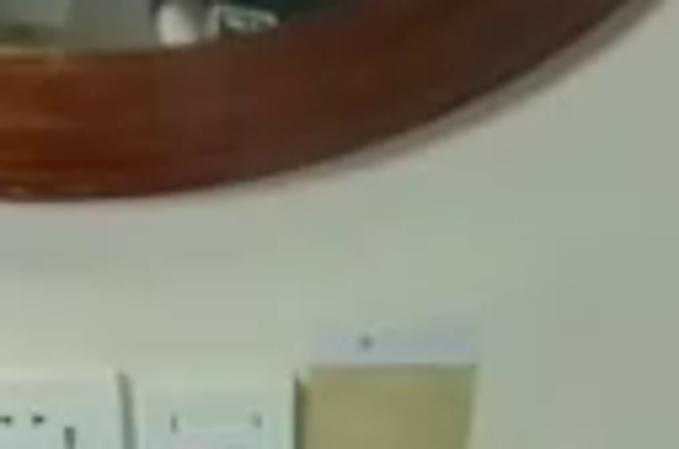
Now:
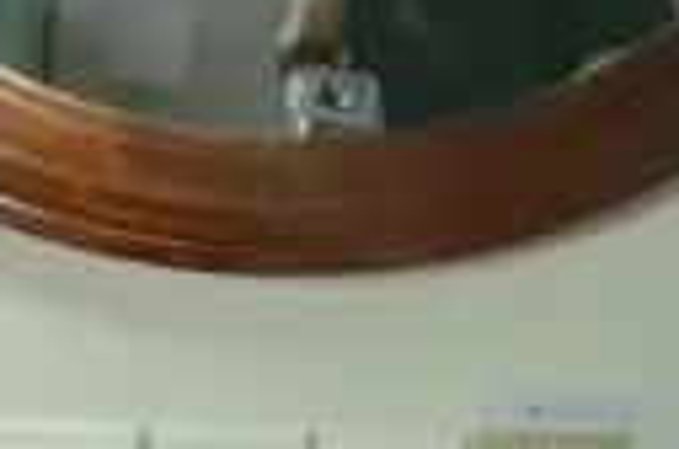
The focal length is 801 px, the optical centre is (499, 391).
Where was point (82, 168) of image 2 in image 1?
out of view
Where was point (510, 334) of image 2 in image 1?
[334, 259]
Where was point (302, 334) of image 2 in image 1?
[108, 265]
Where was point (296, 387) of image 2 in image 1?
[106, 323]
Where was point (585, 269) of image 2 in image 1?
[413, 188]
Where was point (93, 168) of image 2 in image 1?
out of view
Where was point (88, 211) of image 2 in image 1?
out of view
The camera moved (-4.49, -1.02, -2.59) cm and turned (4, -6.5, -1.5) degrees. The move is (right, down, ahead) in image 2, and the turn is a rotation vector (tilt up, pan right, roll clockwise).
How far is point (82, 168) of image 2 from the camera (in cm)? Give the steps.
In image 1: out of view, so can't triangulate
Depth: about 36.5 cm
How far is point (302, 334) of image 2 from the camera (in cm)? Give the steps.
In image 1: (108, 265)
Lens distortion: too large to triangulate
Depth: about 44.1 cm
